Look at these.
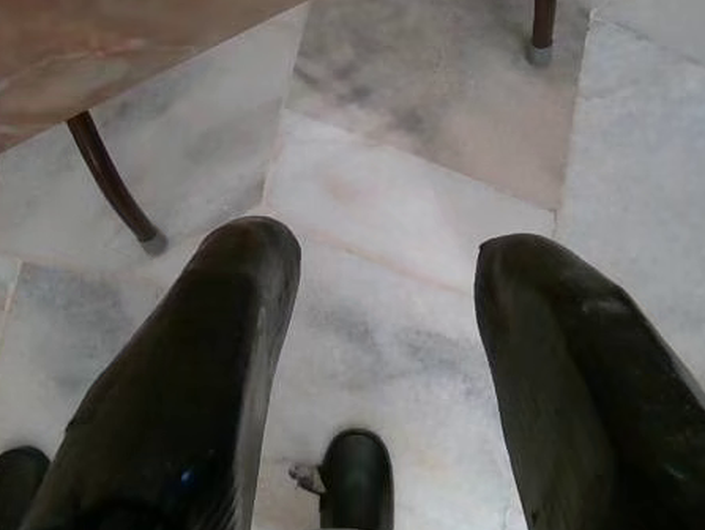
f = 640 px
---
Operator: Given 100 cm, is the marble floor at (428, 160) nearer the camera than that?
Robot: yes
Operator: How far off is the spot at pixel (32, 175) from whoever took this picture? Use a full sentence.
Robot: The range from the camera to the spot at pixel (32, 175) is 69.6 cm.
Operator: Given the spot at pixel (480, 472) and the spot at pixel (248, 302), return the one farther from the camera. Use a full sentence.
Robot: Checking the spot at pixel (480, 472) against the spot at pixel (248, 302), the farther from the camera turns out to be the spot at pixel (480, 472).
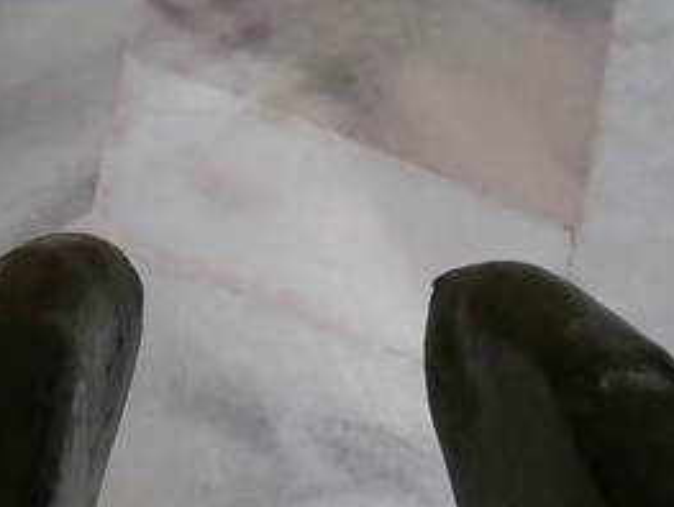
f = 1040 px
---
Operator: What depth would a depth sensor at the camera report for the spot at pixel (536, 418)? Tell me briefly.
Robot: The depth of the spot at pixel (536, 418) is 7.7 cm.
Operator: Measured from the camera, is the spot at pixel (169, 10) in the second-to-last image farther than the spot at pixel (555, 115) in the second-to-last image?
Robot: no
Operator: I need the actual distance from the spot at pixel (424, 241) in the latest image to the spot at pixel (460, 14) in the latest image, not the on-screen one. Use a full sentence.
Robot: The Euclidean distance from the spot at pixel (424, 241) in the latest image to the spot at pixel (460, 14) in the latest image measures 16.2 cm.
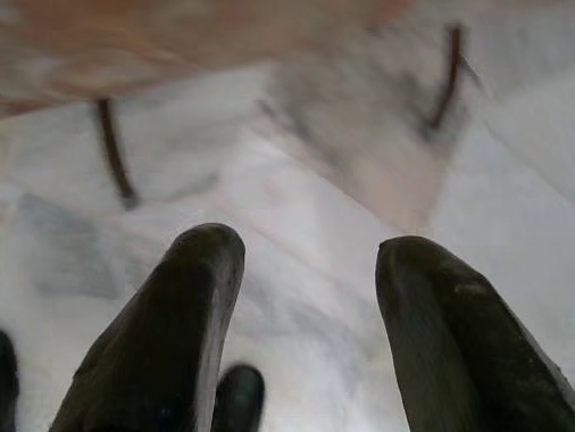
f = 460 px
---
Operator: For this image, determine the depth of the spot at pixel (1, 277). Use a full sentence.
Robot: The camera sees the spot at pixel (1, 277) at a depth of 62.4 cm.
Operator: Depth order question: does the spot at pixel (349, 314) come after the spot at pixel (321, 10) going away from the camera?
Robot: yes
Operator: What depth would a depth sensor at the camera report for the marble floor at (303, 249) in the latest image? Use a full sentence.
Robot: The depth at the marble floor at (303, 249) in the latest image is 67.7 cm.
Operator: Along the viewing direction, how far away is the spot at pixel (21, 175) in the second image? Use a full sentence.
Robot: From the lens, the spot at pixel (21, 175) in the second image is about 67.3 cm away.
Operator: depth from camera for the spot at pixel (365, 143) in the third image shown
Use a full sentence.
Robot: Along the camera's viewing axis, the spot at pixel (365, 143) in the third image shown is 71.7 cm out.
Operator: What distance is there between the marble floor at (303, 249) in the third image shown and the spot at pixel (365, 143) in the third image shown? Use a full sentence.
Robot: The vector from the marble floor at (303, 249) in the third image shown to the spot at pixel (365, 143) in the third image shown has a length of 19.4 cm.
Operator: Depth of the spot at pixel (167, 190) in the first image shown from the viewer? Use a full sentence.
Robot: The z-distance from the camera to the spot at pixel (167, 190) in the first image shown is 69.0 cm.
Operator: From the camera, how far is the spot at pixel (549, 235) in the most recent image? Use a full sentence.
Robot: The distance between the lens and the spot at pixel (549, 235) in the most recent image is 73.2 cm.
